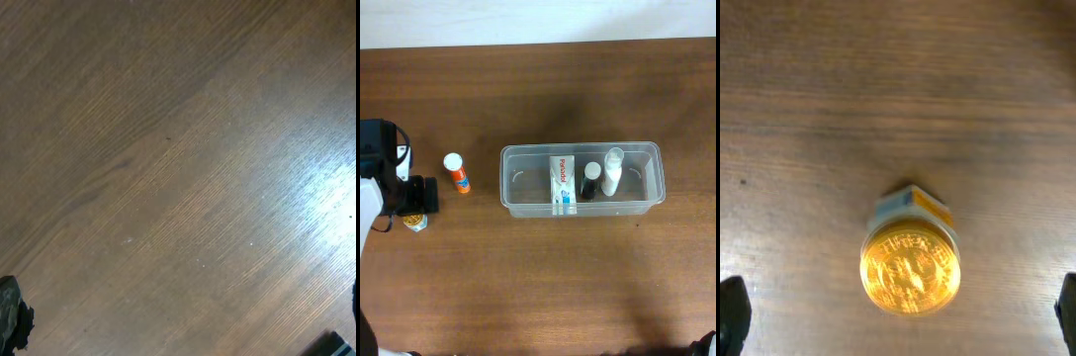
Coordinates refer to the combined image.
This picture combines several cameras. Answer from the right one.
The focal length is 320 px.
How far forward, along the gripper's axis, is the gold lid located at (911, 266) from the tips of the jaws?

2.3 centimeters

